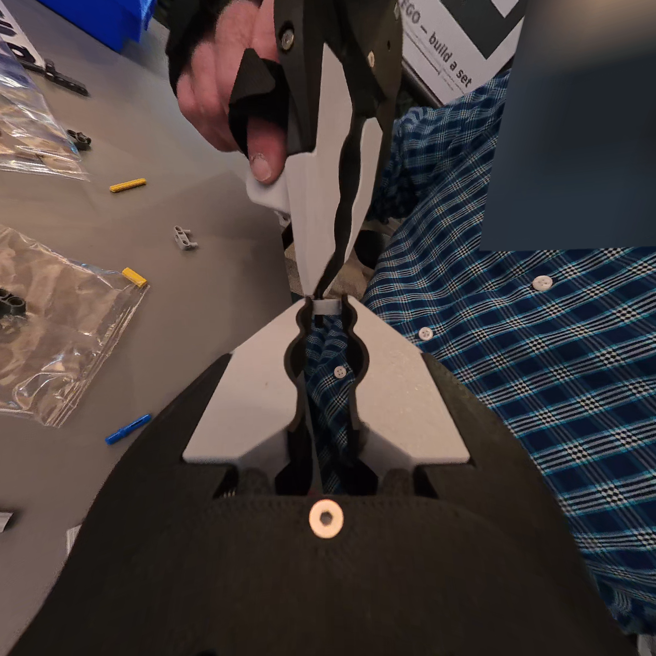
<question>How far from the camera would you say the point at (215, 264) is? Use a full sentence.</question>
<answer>By my estimate, the point at (215, 264) is 28.0 cm from the camera.</answer>
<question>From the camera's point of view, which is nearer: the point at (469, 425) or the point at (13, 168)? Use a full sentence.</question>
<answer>When the point at (469, 425) and the point at (13, 168) are compared by distance to the camera, the closer is the point at (469, 425).</answer>
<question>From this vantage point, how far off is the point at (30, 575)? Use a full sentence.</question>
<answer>From the viewpoint of this photo, the point at (30, 575) is 12.1 cm away.</answer>
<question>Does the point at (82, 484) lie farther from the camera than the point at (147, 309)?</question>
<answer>No</answer>
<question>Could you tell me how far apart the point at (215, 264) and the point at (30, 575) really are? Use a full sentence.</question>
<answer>Taking depth into account, the point at (215, 264) and the point at (30, 575) are 23.6 cm apart.</answer>
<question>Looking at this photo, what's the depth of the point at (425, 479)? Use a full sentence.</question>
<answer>The camera is separated from the point at (425, 479) by 6.0 cm.</answer>
